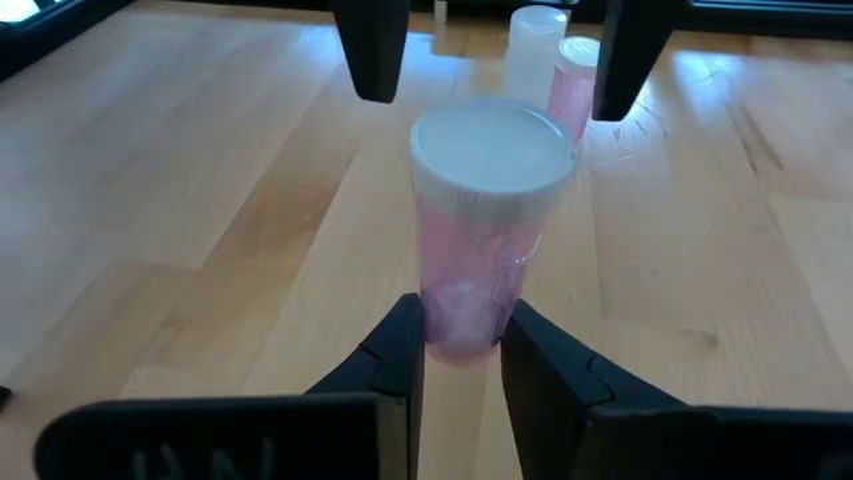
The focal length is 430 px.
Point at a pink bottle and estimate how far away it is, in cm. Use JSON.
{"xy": [493, 155], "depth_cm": 6.9}
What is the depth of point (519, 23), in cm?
24.7
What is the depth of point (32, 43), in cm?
34.0
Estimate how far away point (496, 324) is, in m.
0.093
